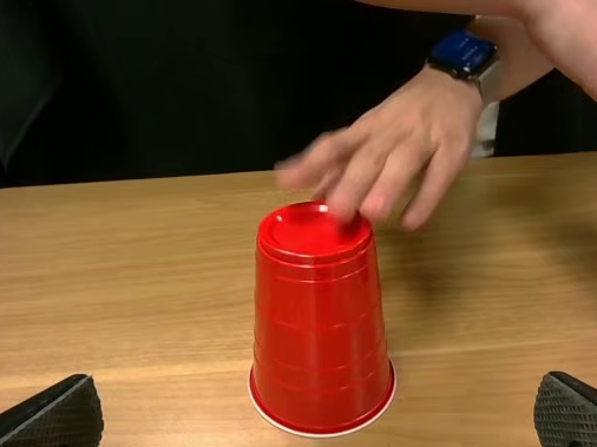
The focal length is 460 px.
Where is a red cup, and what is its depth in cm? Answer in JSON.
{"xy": [323, 375], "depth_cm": 25.2}
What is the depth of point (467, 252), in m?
0.426
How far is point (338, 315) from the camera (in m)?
0.238
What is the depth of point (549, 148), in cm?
66.3
